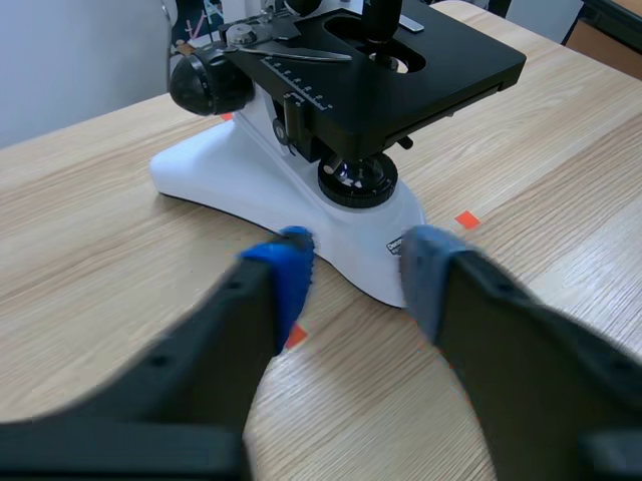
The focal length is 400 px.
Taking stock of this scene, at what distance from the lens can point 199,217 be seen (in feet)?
1.31

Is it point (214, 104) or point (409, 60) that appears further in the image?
point (214, 104)

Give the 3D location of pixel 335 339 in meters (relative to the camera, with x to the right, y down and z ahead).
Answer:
(0.009, 0.075, 0.323)

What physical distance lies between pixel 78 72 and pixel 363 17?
139.2cm

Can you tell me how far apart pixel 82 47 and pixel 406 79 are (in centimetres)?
142.5

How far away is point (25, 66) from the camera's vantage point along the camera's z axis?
115.8cm

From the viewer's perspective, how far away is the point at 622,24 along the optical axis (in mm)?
778

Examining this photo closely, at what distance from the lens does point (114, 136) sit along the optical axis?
477 mm

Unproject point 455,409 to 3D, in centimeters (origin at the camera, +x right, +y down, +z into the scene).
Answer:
(9.7, 12.0, 29.1)

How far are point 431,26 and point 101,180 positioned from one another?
36.7cm

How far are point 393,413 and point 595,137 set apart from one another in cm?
43.8

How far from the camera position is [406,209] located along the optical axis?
1.060 feet

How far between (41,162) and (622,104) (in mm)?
743

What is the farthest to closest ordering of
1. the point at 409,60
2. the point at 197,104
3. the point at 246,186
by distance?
the point at 246,186 → the point at 197,104 → the point at 409,60

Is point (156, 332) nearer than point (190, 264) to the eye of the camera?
Yes

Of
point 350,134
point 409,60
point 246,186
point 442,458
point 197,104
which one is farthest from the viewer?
point 246,186

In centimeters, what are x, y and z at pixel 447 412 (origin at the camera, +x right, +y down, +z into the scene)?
(9.1, 12.2, 29.0)

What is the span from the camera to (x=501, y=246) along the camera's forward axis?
38.5cm

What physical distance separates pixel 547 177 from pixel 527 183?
0.095ft

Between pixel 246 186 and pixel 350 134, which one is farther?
pixel 246 186

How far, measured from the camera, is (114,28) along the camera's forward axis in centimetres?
129.6

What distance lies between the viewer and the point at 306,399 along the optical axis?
11.58 inches

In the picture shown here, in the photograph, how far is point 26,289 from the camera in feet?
1.14
